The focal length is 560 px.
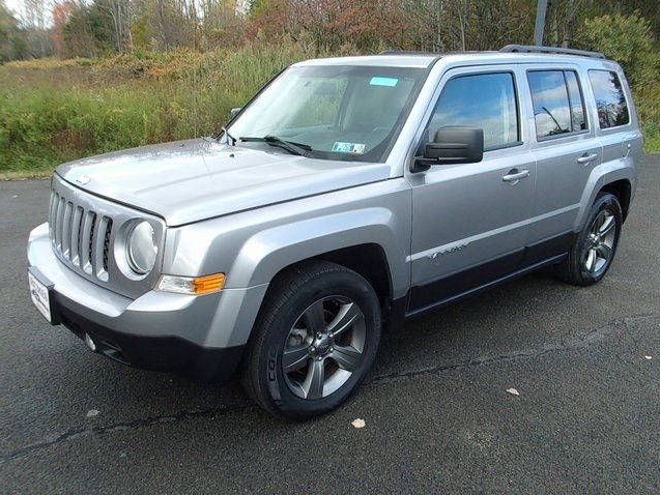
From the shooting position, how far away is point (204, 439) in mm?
2758

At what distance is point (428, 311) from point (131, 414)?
5.82 ft

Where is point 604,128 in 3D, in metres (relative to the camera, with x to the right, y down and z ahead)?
(2.28, -0.98, 4.68)

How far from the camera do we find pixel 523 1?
17.6 m

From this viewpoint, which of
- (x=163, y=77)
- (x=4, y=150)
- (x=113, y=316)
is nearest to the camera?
(x=113, y=316)

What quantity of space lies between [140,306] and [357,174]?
126cm

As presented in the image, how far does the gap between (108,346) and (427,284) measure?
1.78 meters

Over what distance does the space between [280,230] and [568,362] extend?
2.19 meters

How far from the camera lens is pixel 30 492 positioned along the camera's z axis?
7.79 ft

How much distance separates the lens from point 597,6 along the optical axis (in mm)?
18148

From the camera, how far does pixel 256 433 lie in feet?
9.27

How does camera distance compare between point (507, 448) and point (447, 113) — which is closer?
point (507, 448)

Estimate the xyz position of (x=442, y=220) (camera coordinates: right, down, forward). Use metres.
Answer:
(0.66, -0.16, 3.27)

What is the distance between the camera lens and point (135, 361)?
97.5 inches

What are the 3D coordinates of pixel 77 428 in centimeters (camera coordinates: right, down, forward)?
(-126, 90, 280)

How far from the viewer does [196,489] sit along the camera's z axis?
2428 mm

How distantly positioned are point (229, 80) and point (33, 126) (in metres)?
3.81

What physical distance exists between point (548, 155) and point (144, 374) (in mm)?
3060

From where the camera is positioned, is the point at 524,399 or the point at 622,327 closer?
the point at 524,399

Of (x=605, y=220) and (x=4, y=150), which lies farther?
(x=4, y=150)

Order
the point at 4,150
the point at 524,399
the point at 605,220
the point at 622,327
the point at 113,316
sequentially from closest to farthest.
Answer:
1. the point at 113,316
2. the point at 524,399
3. the point at 622,327
4. the point at 605,220
5. the point at 4,150

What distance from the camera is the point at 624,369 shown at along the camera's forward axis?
11.6 ft

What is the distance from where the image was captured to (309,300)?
107 inches
